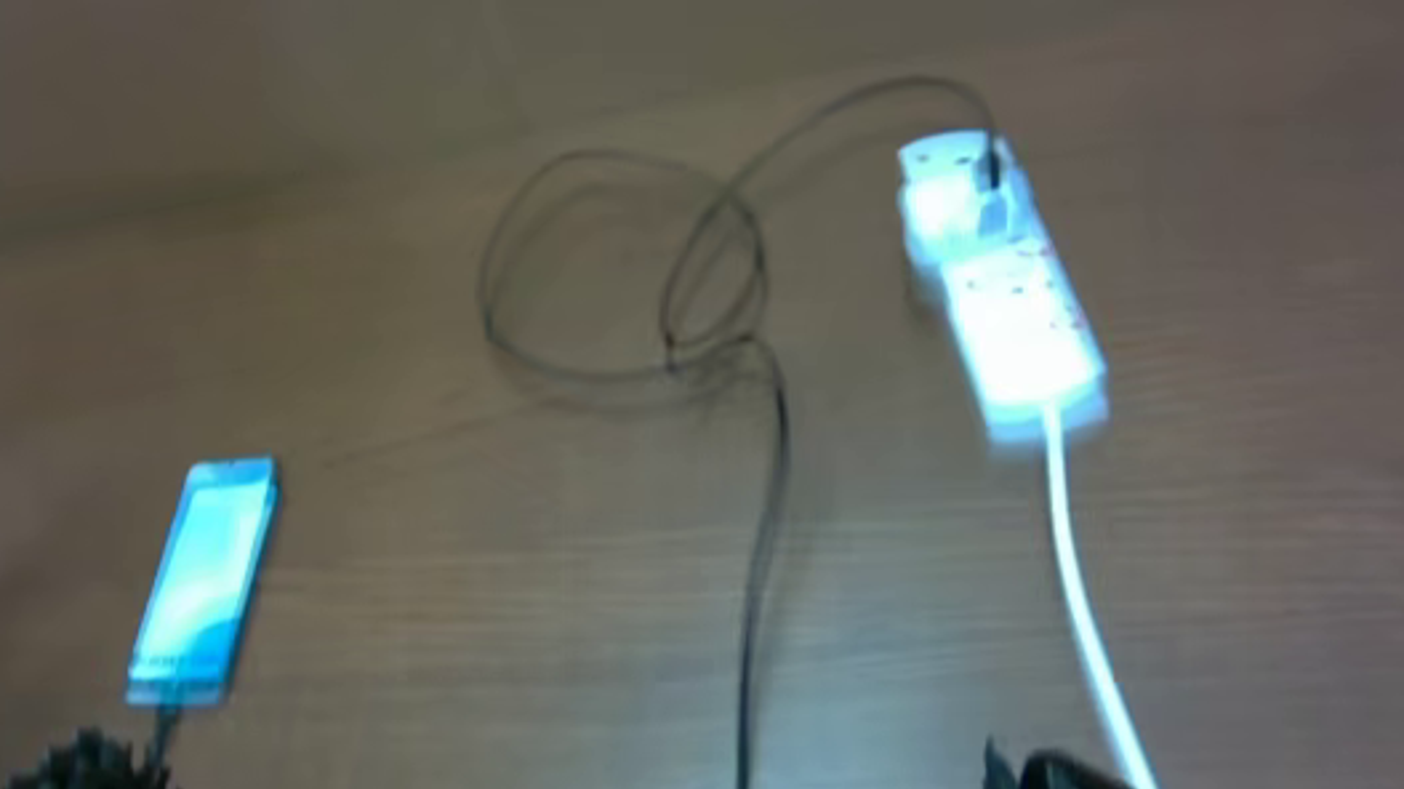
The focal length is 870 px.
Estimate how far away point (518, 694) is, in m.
0.49
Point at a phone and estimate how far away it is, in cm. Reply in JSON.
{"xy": [203, 587], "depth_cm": 57.7}
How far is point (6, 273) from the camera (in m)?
0.84
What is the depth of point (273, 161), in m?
0.75
